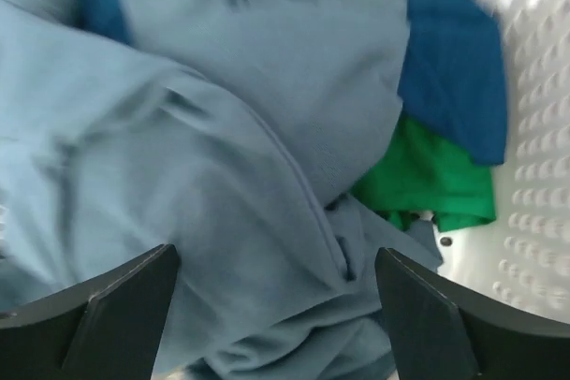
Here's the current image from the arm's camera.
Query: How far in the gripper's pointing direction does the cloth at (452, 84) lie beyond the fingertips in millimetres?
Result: about 79 millimeters
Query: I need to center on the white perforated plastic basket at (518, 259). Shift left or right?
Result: right
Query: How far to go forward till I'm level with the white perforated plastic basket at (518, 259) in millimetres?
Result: about 17 millimeters
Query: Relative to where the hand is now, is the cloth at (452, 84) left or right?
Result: right
